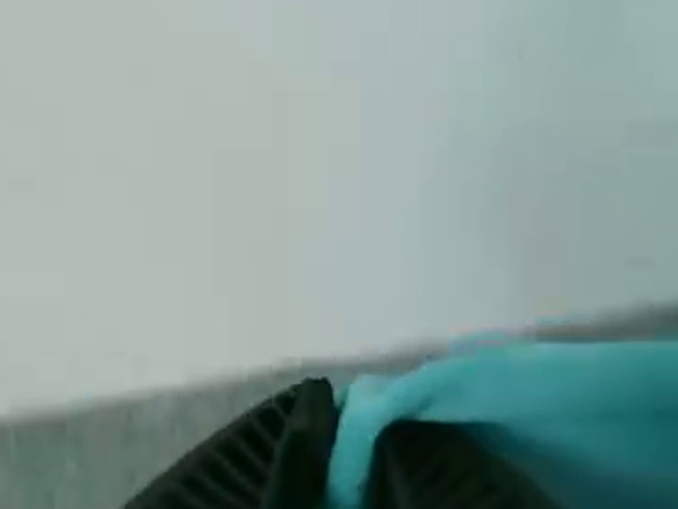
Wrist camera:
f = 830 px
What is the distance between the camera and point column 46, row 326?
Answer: ~43.1 cm
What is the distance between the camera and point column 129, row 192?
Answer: ~37.4 cm
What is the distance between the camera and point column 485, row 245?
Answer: ~38.6 cm
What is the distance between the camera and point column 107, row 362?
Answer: ~44.8 cm
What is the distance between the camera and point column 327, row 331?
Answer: ~42.9 cm
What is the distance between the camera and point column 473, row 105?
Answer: ~33.8 cm
